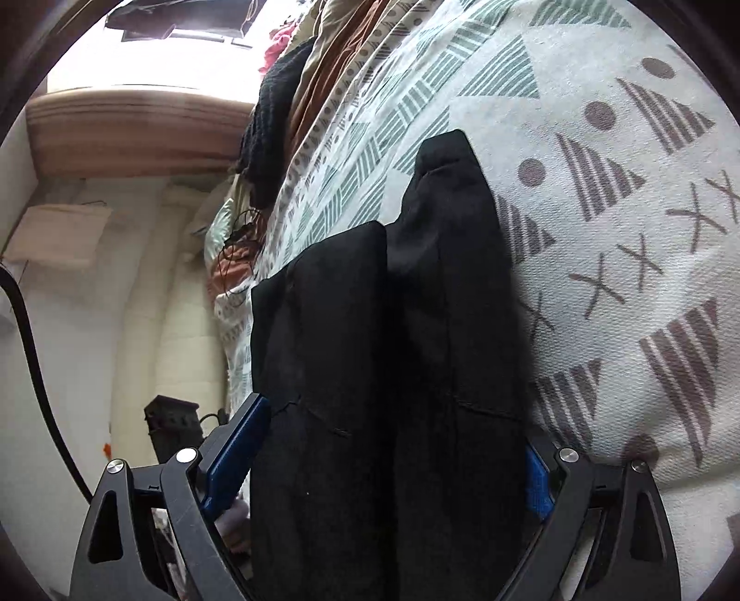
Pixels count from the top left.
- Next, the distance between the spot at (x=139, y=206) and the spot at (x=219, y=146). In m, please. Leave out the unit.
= 0.734
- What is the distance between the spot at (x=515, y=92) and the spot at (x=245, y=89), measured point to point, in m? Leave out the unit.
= 1.664
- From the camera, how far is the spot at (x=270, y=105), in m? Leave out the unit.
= 0.608
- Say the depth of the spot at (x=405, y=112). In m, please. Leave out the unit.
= 0.205
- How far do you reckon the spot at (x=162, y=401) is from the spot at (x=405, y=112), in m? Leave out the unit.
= 0.411
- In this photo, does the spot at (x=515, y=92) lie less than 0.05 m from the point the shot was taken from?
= no
